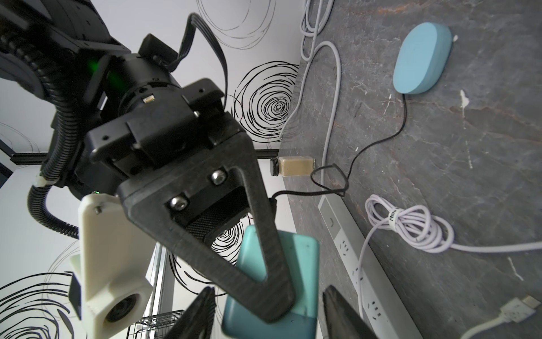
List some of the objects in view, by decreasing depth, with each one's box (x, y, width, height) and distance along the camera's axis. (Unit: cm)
white power strip: [318, 194, 104, 145]; 23.4 cm
coiled white cable: [358, 194, 184, 87]; 19.5 cm
light blue oval device: [393, 22, 59, 72]; 18.1 cm

